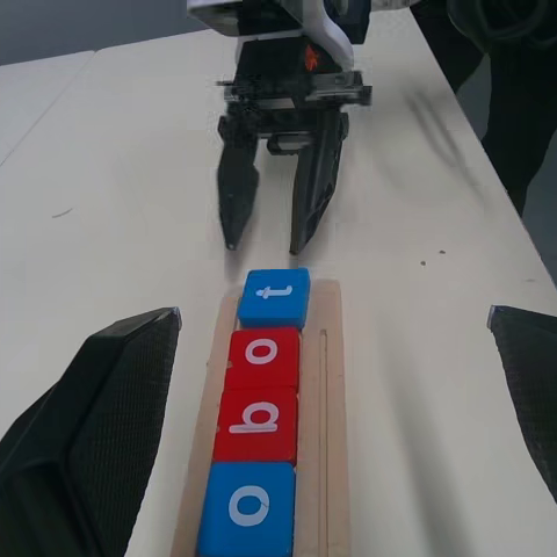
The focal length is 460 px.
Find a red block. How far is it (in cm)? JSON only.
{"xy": [258, 418], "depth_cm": 15.8}
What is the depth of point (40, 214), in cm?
32.7
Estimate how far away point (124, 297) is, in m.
0.25
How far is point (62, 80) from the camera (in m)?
0.52
